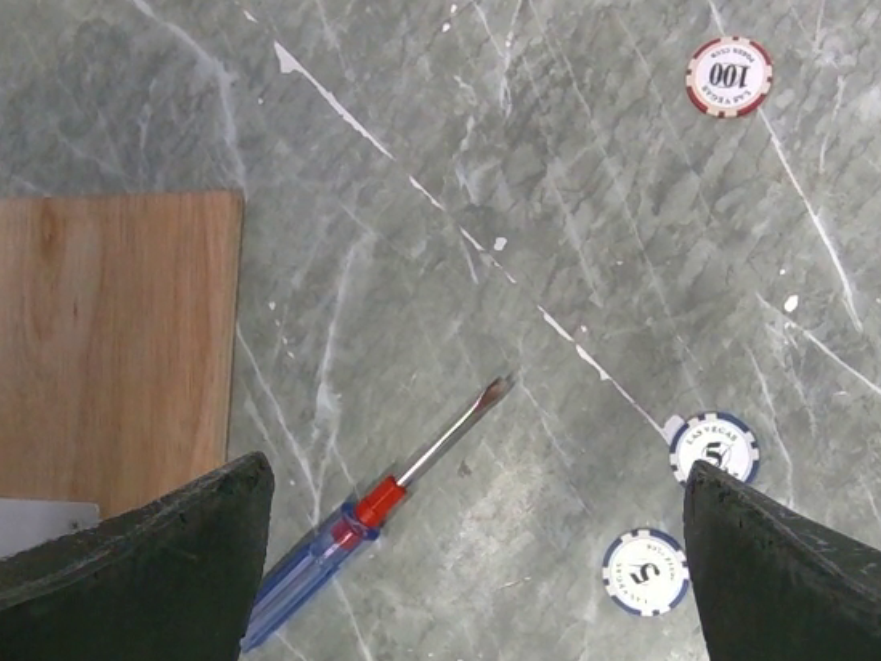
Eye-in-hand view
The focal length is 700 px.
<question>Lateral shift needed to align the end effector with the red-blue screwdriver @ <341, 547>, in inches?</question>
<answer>3.0 in to the left</answer>
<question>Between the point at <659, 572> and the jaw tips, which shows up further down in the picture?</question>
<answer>the point at <659, 572></answer>
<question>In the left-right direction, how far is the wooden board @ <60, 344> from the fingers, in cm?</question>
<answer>24.4 cm to the left</answer>
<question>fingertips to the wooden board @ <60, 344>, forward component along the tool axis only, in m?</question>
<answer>0.178 m</answer>
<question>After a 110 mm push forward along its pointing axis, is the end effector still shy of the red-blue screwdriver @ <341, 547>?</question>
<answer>nope</answer>
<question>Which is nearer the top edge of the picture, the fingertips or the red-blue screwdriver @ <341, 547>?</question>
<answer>the fingertips</answer>
